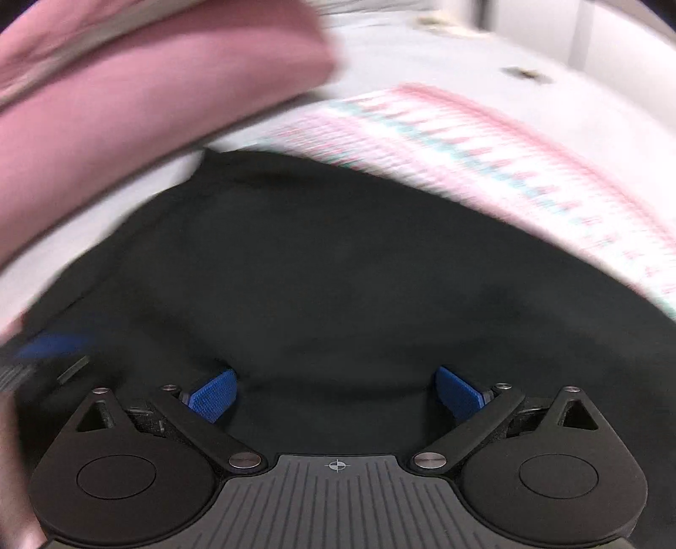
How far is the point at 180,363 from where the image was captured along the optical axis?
0.129 meters

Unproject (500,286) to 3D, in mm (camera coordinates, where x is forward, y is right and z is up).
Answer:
(162, 91, 2)

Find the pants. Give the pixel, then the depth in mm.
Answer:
(338, 275), 173 mm

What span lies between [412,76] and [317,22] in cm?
20.2

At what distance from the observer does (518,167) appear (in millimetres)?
237

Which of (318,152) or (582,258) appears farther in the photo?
(318,152)

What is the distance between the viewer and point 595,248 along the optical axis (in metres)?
0.180

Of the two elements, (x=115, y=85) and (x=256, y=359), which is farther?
(x=115, y=85)

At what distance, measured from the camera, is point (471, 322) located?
15.5 centimetres

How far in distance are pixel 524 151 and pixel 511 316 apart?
0.207m

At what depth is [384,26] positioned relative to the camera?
702 millimetres

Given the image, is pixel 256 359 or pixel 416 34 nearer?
pixel 256 359

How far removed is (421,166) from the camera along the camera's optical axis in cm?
23.6

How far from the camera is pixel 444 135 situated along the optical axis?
26.8 centimetres

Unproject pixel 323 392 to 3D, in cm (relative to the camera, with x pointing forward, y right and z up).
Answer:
(12.7, -0.7, -4.3)

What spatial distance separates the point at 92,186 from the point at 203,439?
0.310 meters

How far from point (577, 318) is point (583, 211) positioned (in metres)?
0.121

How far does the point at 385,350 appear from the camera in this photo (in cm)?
13.5
